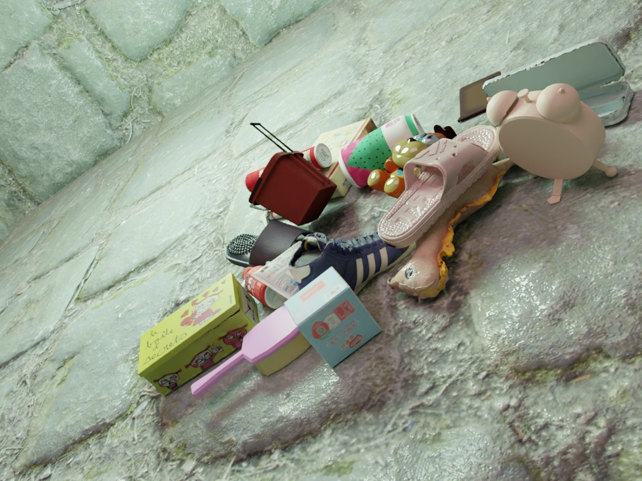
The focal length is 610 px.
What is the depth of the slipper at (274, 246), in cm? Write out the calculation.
Opposite edges: (228, 260), (299, 227)
True size across the line of sight ≈ 15.2 cm
Size in the image = √((299 − 228)² + (260 − 227)²) = 78 px
Depth = focal length × true size ÷ size in the image = 610 × 15.2 ÷ 78 = 118.9 cm
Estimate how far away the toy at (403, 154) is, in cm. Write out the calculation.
Opposite edges: (440, 125), (378, 191)
True size across the line of sight ≈ 16.0 cm
Size in the image = √((440 − 378)² + (191 − 125)²) = 91 px
Depth = focal length × true size ÷ size in the image = 610 × 16.0 ÷ 91 = 107.3 cm
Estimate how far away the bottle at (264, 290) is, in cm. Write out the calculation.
Opposite edges: (245, 267), (276, 308)
True size across the line of sight ≈ 9.4 cm
Size in the image = √((276 − 245)² + (308 − 267)²) = 51 px
Depth = focal length × true size ÷ size in the image = 610 × 9.4 ÷ 51 = 112.4 cm
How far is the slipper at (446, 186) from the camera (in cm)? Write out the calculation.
Opposite edges: (493, 126), (381, 239)
True size across the line of sight ≈ 23.8 cm
Size in the image = √((493 − 381)² + (239 − 126)²) = 159 px
Depth = focal length × true size ÷ size in the image = 610 × 23.8 ÷ 159 = 91.3 cm
